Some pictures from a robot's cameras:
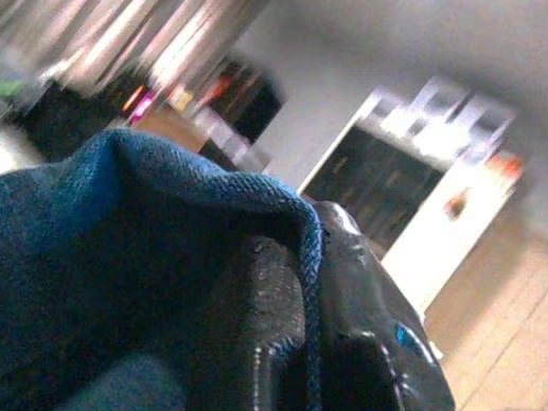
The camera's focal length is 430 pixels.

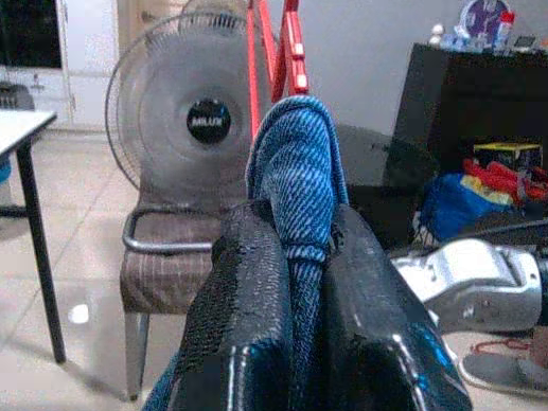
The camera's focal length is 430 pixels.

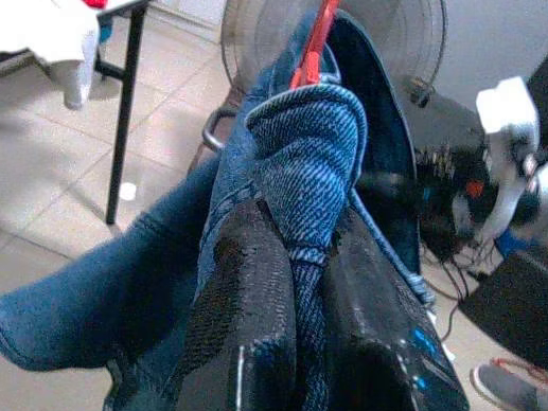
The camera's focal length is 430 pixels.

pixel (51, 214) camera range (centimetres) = 115.1
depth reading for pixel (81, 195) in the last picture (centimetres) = 124.5
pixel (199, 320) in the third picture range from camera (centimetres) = 6.3
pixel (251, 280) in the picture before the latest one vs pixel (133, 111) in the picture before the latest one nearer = pixel (251, 280) in the picture before the latest one
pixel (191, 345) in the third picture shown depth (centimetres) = 6.1
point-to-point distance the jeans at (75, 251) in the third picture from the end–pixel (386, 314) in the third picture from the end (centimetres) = 6.8
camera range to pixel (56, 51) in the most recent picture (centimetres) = 49.2
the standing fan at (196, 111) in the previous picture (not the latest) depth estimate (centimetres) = 89.8
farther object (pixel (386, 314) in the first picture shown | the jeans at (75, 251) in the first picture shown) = jeans at (75, 251) in the first picture shown
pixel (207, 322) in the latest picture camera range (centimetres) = 6.1
